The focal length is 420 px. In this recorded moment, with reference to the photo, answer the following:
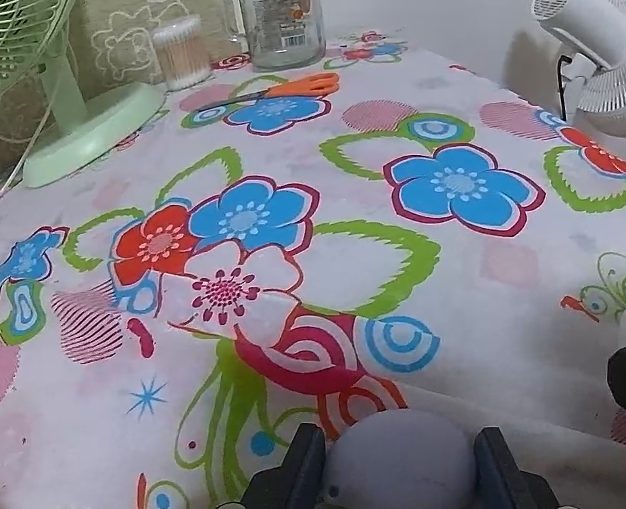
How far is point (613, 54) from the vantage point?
44.1 centimetres

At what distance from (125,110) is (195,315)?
0.29 meters

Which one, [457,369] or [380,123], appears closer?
[457,369]

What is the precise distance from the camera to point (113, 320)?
0.594 feet

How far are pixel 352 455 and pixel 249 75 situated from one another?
39.1 cm

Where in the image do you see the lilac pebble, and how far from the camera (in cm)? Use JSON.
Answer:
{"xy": [401, 478], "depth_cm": 9.7}

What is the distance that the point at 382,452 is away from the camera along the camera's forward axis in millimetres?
103

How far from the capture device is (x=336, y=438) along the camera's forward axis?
0.403 feet

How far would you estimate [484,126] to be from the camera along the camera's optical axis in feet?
0.83

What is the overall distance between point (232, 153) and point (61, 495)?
0.724ft

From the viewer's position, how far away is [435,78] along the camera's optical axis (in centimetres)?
32.3

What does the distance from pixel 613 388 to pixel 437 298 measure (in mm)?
75

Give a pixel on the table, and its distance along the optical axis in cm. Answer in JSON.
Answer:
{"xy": [459, 275], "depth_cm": 16.1}

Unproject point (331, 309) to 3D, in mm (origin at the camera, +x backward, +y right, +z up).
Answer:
(-160, 7, -21)

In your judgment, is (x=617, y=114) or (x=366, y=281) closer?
(x=366, y=281)

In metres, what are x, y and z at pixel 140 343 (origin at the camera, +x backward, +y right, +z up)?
(-0.168, -0.076, -0.035)

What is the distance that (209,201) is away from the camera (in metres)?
0.23

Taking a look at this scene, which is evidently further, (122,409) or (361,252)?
(361,252)

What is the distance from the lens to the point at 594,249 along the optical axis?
16.0 centimetres
